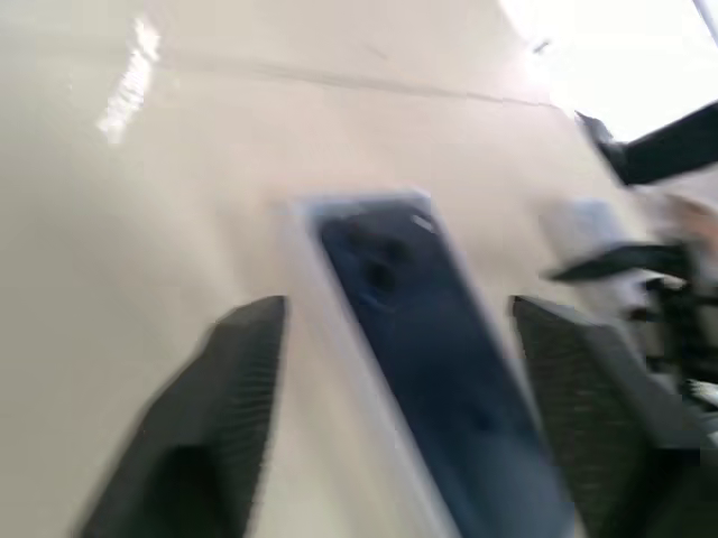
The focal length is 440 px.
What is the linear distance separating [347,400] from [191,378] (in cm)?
10.9

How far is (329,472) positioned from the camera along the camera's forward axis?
15.3cm

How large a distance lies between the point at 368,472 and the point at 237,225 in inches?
4.30

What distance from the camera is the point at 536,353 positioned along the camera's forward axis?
9.1cm

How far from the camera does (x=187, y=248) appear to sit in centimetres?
16.4

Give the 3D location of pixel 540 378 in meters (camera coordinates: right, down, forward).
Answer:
(0.036, 0.022, 0.089)

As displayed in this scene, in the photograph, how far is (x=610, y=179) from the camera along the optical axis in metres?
0.59

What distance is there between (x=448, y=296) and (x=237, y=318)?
0.507 feet

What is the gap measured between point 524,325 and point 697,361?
19.4 centimetres

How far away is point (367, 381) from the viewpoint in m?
0.18

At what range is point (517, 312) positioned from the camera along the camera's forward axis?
104 millimetres

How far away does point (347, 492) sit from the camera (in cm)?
15.4

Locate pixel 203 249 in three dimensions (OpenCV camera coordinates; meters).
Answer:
(-0.060, -0.008, 0.168)

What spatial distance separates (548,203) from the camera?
0.40m

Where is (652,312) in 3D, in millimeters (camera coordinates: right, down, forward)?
(167, 23, 251)

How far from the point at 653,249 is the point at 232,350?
22.8 centimetres

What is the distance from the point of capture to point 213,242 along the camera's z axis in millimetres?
172
